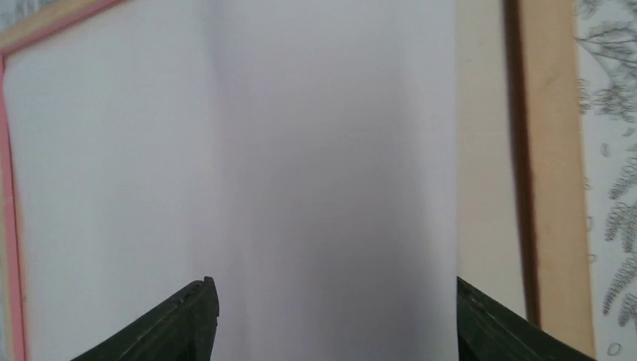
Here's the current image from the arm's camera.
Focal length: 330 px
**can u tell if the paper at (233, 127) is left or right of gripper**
Left

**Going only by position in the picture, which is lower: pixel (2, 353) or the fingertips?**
Pixel (2, 353)

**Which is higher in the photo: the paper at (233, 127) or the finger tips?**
The paper at (233, 127)

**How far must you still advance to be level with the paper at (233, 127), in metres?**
0.121m

